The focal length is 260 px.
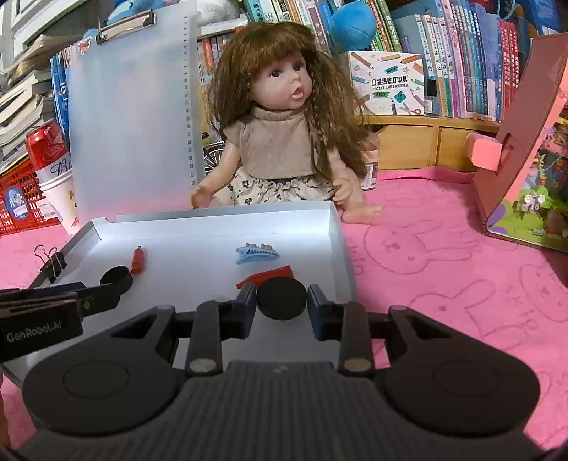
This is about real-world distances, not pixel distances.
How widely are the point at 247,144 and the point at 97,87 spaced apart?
0.842 feet

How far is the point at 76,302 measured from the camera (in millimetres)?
108

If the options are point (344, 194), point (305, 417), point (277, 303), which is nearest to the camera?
point (305, 417)

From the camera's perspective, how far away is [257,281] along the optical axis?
20.5 cm

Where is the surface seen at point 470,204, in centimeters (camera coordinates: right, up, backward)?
(24.7, 2.9, -28.1)

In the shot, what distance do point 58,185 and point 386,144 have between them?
1.612ft

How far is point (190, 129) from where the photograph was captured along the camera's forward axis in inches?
11.60

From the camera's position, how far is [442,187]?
1.073ft

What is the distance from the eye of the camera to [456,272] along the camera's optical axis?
0.638 ft

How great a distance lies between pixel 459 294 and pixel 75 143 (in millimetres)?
506

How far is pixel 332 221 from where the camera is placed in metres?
0.24

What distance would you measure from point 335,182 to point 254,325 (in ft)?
0.48

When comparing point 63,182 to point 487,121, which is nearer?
point 63,182

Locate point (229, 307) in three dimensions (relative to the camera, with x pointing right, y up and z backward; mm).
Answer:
(-20, -32, -99)

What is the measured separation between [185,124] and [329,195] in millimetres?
195

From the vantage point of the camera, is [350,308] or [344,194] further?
[344,194]

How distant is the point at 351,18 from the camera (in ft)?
0.87

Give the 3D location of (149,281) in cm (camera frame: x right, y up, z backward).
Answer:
(-12.2, -5.1, -22.0)

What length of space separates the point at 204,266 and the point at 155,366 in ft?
0.61

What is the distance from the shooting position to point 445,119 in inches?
12.87

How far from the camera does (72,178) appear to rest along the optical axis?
30.5cm

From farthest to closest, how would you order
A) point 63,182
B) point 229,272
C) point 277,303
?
point 63,182 > point 229,272 > point 277,303

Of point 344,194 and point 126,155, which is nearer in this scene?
point 344,194
